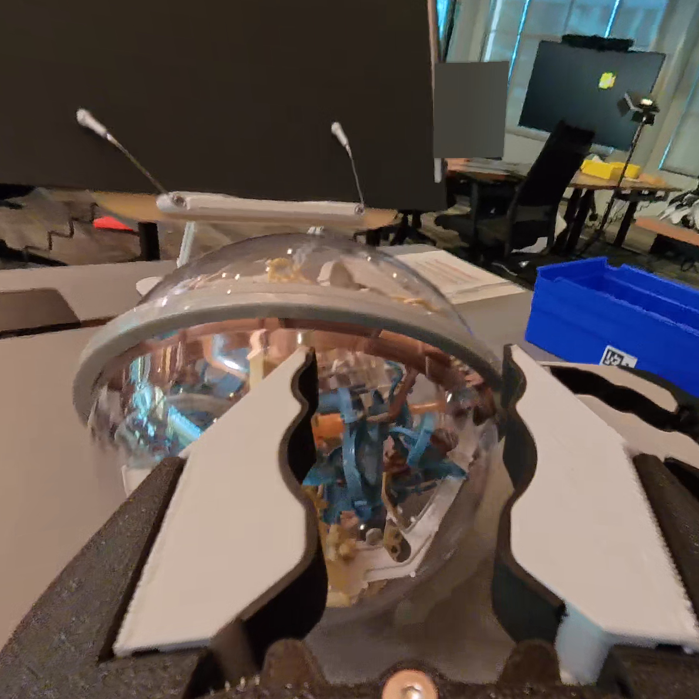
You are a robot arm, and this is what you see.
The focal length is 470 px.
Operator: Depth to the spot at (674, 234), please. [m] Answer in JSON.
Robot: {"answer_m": 1.545}
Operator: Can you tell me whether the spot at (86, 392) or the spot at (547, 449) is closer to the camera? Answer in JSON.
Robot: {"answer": "spot at (547, 449)"}
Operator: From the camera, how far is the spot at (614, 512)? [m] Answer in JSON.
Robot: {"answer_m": 0.071}
